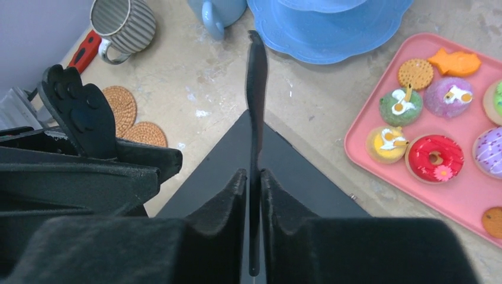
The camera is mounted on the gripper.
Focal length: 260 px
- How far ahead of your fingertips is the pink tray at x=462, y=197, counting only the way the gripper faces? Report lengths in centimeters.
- Still 8.2 cm.
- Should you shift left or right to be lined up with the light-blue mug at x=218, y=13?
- Left, I think.
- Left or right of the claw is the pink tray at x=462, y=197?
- Right, no doubt.
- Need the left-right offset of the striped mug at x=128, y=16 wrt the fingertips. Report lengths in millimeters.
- From here, 209 mm to the left.
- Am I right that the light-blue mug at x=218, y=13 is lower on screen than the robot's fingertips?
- No.
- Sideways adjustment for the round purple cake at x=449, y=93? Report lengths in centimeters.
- That's 25.7 cm to the right.
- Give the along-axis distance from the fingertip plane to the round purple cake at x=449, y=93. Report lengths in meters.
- About 0.183 m, forward only.
